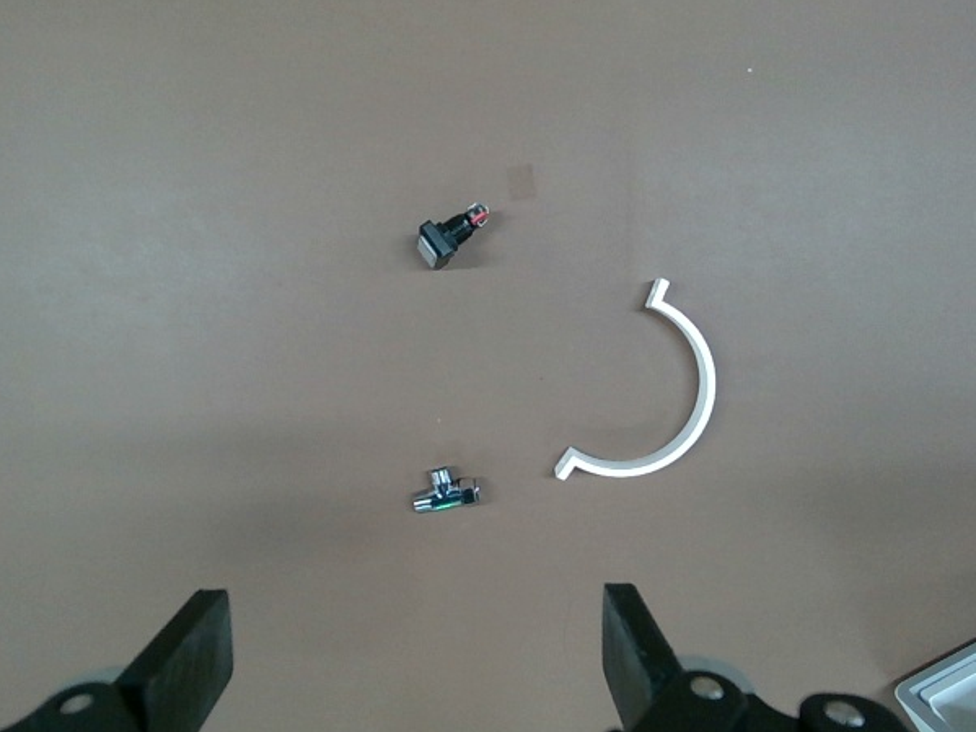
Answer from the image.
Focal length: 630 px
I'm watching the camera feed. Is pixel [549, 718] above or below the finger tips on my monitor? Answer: Below
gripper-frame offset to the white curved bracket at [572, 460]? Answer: Right 10.9 cm, then down 5.8 cm, then forward 38.7 cm
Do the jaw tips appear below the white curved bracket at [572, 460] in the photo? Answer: Yes
